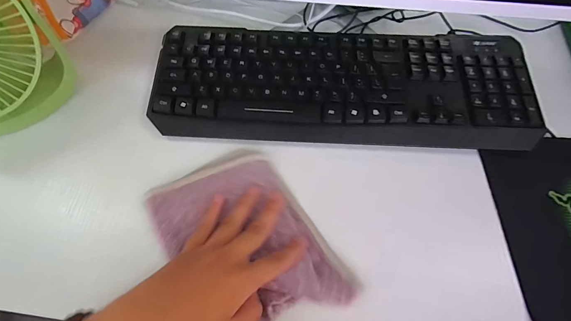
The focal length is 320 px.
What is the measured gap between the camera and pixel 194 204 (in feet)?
1.040

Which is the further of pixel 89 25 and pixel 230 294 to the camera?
pixel 89 25

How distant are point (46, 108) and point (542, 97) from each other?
673 mm

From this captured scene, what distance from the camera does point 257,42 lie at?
1.275 ft

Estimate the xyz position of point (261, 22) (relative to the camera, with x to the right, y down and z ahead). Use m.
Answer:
(-0.035, -0.193, 0.446)

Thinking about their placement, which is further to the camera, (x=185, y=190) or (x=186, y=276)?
(x=185, y=190)

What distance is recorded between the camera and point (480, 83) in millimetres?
373

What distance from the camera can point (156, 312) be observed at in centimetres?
22.3

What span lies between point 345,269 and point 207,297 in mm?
128

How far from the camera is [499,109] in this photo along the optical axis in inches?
14.15

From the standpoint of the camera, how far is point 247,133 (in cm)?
35.0

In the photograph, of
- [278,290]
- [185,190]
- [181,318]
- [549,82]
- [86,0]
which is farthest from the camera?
[549,82]

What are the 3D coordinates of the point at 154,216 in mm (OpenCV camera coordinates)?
(-128, 55, 306)

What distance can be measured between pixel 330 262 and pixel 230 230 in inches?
3.83

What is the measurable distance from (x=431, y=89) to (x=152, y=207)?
329 mm

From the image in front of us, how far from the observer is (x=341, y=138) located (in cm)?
35.6

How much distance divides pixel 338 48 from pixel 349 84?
0.053m

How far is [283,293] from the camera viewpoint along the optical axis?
0.281 meters

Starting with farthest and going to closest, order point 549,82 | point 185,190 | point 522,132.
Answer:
1. point 549,82
2. point 522,132
3. point 185,190

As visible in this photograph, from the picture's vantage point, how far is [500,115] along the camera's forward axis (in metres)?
0.358

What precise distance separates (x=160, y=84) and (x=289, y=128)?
156mm

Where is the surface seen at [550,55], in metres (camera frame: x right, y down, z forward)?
(0.380, -0.151, 0.472)

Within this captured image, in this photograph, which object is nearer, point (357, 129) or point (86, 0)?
point (357, 129)
